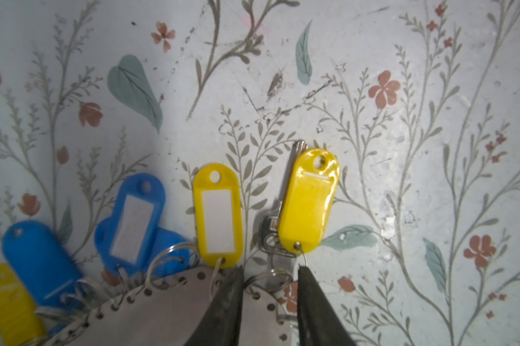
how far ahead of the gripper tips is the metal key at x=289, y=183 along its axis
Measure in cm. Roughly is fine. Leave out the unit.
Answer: 2
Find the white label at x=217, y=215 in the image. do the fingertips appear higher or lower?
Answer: lower
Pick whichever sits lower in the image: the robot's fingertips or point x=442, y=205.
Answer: the robot's fingertips
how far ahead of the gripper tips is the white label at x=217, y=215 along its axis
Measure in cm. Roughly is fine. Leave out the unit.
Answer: 2
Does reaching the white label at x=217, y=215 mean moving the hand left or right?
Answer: left
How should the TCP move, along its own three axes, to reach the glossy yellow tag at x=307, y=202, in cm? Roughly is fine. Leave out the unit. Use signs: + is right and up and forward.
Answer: (2, 3, 2)
